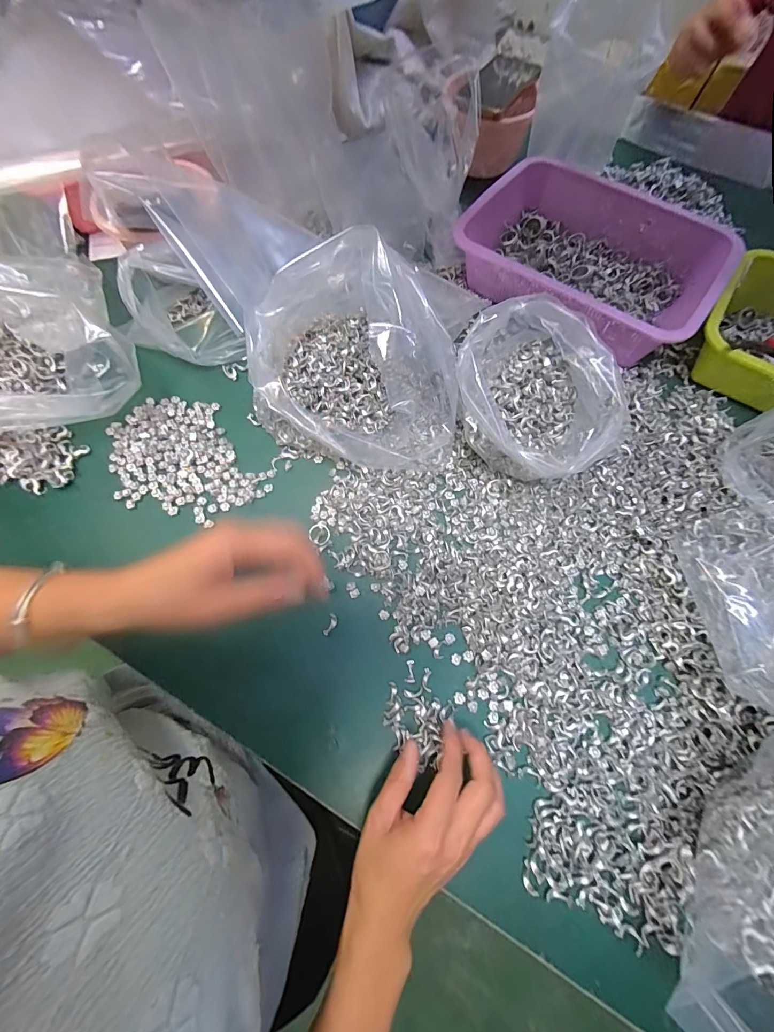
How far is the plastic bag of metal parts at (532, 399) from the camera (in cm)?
37.8
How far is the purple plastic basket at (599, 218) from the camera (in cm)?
50.0
